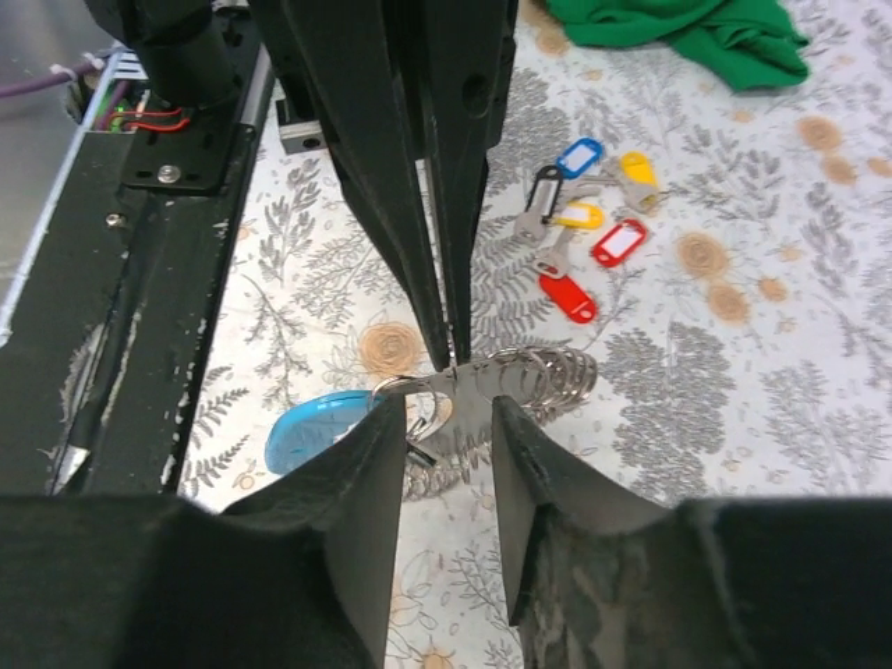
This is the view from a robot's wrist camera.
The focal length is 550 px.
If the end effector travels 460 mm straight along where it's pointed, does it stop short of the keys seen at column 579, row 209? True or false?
False.
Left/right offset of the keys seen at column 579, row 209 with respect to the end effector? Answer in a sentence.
With respect to the gripper tips, the lateral displacement of the keys seen at column 579, row 209 is 10 cm right.
